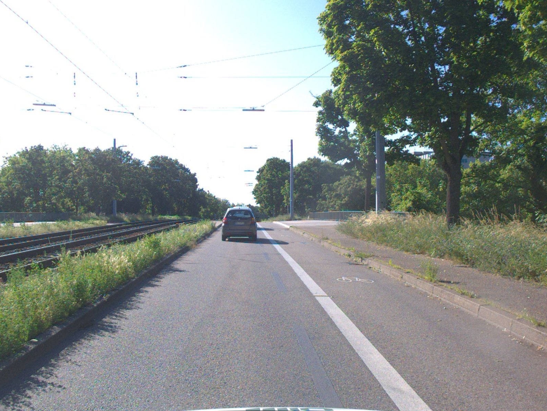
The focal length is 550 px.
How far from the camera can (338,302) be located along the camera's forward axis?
9.04m

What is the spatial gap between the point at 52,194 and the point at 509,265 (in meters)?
73.6

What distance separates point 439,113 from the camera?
15.7m

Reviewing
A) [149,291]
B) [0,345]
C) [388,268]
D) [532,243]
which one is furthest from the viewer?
[388,268]

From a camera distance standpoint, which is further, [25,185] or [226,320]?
[25,185]

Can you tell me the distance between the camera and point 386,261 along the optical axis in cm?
1476

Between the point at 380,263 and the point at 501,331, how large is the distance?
23.5 feet

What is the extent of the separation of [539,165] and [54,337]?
2292cm

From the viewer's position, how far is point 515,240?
38.6 ft

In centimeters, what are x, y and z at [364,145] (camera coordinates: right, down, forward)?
(504, -319, 3069)

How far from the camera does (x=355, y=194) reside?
70.4 metres

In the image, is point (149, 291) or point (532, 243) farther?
point (532, 243)

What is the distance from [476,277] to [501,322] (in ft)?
11.6

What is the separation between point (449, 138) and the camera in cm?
1807

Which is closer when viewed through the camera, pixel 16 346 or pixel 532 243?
pixel 16 346

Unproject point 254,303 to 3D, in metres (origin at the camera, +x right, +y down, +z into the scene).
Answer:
(-0.30, 1.50, 8.82)

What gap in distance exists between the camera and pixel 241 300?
9117 mm

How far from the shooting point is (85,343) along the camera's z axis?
6.31m

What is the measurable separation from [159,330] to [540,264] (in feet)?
23.8

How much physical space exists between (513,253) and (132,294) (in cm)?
749

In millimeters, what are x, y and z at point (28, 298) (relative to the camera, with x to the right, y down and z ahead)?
(-2967, 1070, 6631)

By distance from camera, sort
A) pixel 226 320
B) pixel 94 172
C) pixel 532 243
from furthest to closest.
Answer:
1. pixel 94 172
2. pixel 532 243
3. pixel 226 320

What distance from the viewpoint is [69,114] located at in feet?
89.2
